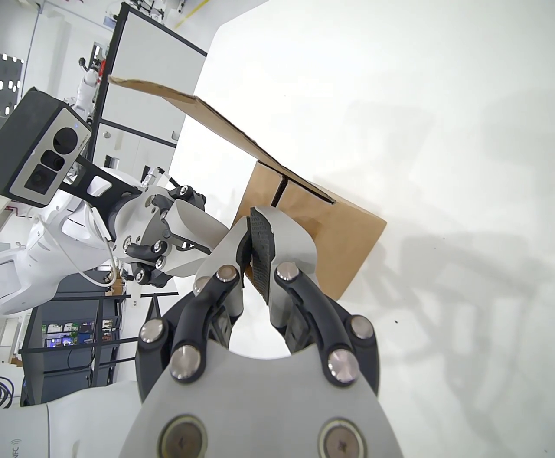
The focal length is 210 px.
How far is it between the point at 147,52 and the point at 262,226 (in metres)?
0.878

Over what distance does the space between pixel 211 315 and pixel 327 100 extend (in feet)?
0.790

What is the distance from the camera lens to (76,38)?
3874 millimetres

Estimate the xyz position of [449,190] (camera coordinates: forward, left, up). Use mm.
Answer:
(133, -123, 21)

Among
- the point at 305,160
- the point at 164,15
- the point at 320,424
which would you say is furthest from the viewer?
the point at 164,15

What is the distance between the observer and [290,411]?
0.047m

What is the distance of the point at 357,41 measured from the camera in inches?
8.05

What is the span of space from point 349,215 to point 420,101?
11.4 cm

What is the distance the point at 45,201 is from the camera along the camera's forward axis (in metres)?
0.134

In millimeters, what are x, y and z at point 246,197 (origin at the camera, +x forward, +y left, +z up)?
(166, 18, 18)

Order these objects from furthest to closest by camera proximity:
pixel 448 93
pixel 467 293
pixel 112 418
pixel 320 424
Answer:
pixel 112 418
pixel 448 93
pixel 467 293
pixel 320 424

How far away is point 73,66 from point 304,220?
21.658 ft

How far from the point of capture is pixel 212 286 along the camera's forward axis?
79mm

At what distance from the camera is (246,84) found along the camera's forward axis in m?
0.364

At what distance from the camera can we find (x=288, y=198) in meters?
0.134

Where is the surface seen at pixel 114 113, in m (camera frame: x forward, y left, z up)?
(0.699, 0.529, 0.370)

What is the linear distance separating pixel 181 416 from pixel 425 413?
0.546ft

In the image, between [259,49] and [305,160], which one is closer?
[305,160]

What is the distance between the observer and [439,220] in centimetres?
13.5

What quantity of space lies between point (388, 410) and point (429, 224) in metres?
0.137

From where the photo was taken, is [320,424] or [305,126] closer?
[320,424]

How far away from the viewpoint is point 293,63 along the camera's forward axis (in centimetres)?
27.7
